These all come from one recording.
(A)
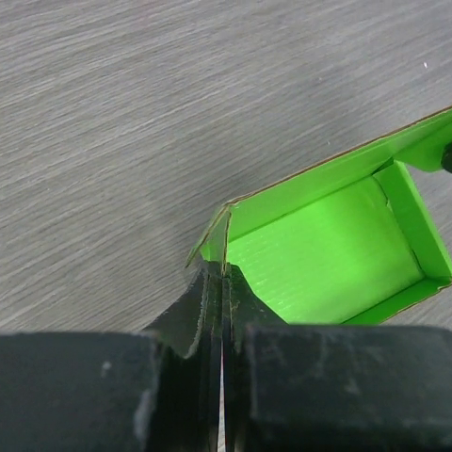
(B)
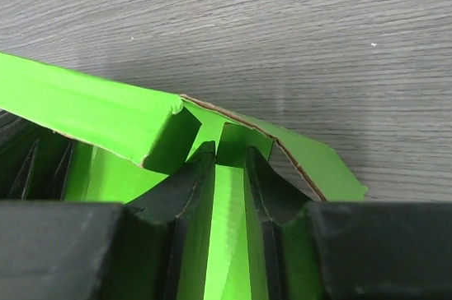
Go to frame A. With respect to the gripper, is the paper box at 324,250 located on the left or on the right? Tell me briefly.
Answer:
For the paper box at 324,250, it's right.
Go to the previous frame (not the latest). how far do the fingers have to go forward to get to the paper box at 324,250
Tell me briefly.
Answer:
54 mm or so.
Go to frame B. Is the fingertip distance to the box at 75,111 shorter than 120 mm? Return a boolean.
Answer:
True
